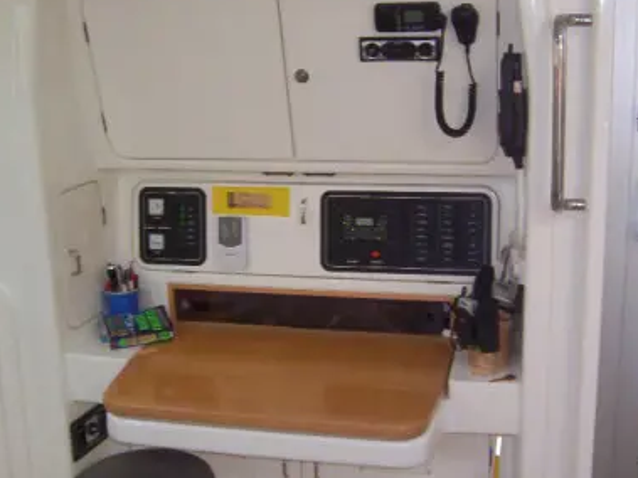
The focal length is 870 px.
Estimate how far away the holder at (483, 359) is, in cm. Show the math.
Edges: (500, 309), (496, 378)
True size ≈ 15.9 cm
Size in the image = √((500 - 496)² + (378 - 309)²) = 69 px
Depth = focal length · true size / size in the image = 870 · 15.9 / 69 = 200.5 cm
